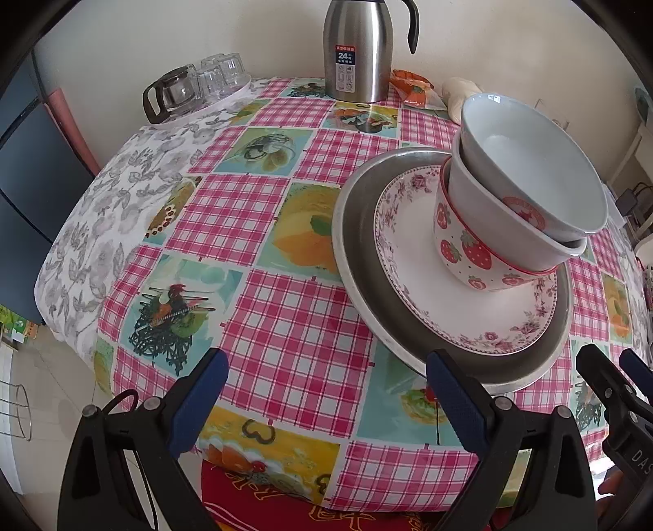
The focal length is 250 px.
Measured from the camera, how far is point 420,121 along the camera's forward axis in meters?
0.339

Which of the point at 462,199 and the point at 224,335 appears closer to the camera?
the point at 462,199

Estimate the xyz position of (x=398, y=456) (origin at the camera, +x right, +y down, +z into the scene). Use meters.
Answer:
(0.056, 0.135, 0.152)

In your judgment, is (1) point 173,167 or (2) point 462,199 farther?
(1) point 173,167

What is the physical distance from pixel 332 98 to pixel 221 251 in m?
0.371

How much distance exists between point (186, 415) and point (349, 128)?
0.388 metres

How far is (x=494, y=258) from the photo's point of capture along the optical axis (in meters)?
0.119

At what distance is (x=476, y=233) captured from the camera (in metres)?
0.122

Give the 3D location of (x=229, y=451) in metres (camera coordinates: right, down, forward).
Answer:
(-0.077, 0.137, 0.156)

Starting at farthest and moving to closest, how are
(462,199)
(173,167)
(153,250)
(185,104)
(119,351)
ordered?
(185,104) > (173,167) > (153,250) > (119,351) > (462,199)

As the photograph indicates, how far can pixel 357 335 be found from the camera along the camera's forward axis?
19.9cm

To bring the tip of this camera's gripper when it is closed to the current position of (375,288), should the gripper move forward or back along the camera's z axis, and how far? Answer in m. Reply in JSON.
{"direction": "forward", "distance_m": 0.025}

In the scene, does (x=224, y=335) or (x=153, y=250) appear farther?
(x=153, y=250)

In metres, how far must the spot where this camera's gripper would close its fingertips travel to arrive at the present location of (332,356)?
0.065

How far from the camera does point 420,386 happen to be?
0.577 feet

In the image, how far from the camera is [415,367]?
0.128 m

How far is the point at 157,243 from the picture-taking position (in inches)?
9.85

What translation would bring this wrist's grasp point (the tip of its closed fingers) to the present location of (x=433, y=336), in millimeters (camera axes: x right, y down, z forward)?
(69, 1, 16)

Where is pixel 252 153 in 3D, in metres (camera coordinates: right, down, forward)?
(-0.104, -0.180, 0.310)

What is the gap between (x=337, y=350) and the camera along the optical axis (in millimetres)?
193

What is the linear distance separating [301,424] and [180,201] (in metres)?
0.294

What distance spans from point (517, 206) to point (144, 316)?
306 mm

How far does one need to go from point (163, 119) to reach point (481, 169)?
61.4 cm

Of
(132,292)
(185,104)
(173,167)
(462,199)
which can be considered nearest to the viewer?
(462,199)

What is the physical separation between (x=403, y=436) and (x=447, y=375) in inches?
4.29

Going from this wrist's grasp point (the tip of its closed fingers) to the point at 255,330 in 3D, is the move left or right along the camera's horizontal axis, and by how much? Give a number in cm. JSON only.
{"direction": "left", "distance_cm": 5.8}

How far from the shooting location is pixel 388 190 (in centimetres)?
19.1
